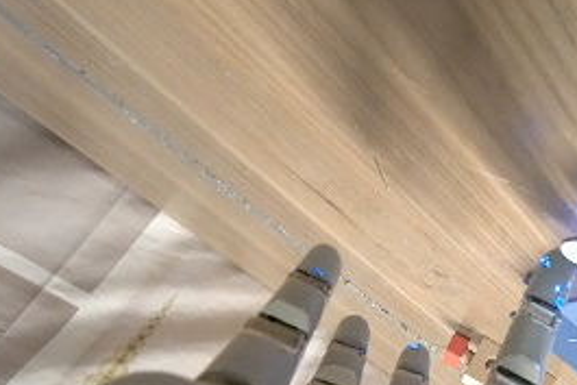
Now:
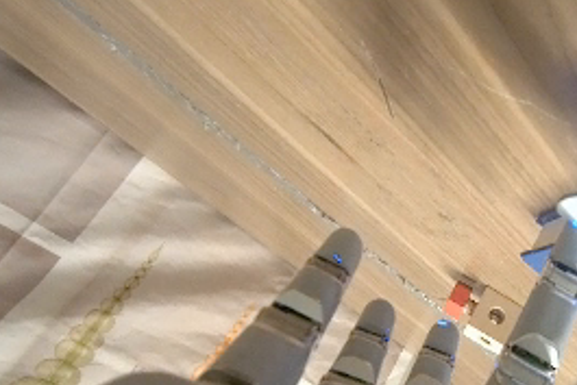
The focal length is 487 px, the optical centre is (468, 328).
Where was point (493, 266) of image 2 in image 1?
[488, 319]
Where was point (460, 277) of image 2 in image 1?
[458, 327]
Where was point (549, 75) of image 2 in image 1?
[523, 159]
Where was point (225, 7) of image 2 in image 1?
[234, 93]
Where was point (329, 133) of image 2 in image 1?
[330, 199]
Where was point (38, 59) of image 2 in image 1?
[65, 127]
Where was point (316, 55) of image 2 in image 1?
[316, 135]
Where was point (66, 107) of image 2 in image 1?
[90, 168]
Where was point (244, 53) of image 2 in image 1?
[252, 130]
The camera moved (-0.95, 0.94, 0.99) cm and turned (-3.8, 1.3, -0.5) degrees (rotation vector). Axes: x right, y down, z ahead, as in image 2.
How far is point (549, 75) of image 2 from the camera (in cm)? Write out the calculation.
In image 1: (523, 159)
Lens distortion: small, but non-square pixels can throw off triangulation
Depth: about 15.0 cm
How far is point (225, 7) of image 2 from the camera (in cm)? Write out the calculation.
In image 1: (234, 93)
Lens distortion: small, but non-square pixels can throw off triangulation
Depth: about 20.9 cm
